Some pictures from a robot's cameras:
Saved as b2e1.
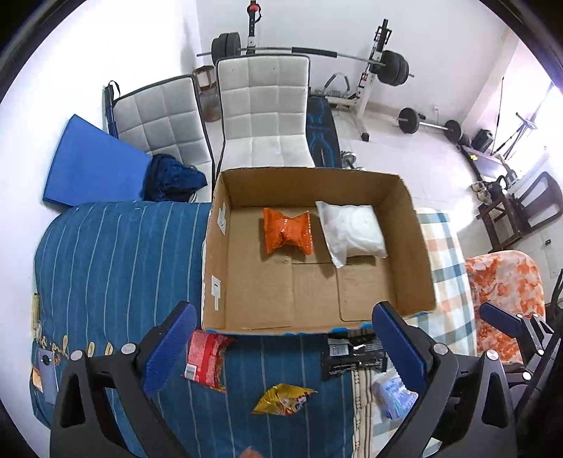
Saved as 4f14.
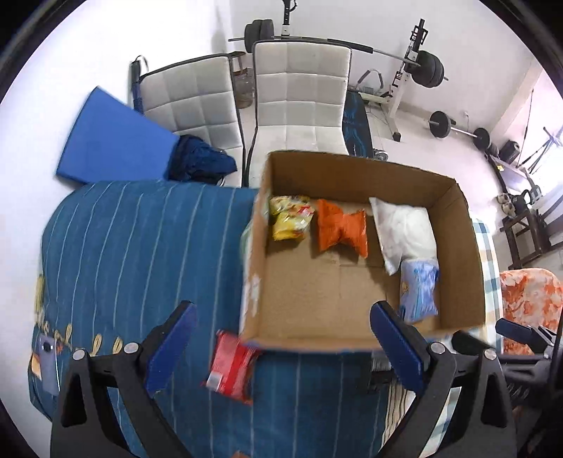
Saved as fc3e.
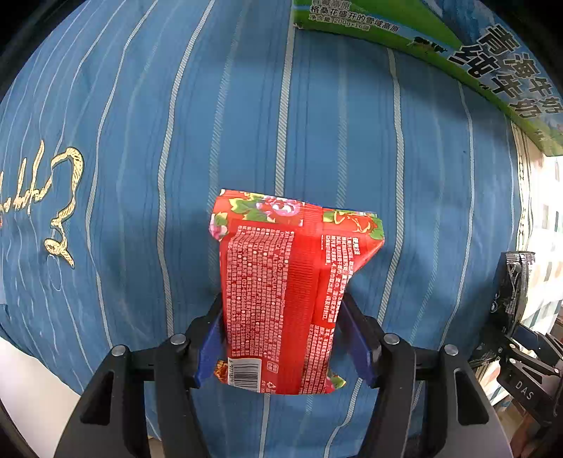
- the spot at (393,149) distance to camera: 0.125 meters.
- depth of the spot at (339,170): 0.128 meters.
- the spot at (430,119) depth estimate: 0.118 meters.
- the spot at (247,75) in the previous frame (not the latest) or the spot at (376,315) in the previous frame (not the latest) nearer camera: The spot at (376,315) in the previous frame (not the latest).
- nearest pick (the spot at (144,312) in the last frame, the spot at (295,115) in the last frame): The spot at (295,115) in the last frame.
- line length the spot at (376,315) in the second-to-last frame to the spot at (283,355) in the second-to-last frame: 0.235 meters.
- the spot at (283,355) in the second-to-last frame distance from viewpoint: 0.290 meters.
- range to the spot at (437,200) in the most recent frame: 0.131 meters.
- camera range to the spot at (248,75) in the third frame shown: 0.114 meters.
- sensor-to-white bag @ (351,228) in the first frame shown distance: 0.359 meters.
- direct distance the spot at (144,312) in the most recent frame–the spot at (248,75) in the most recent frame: 0.198 meters.
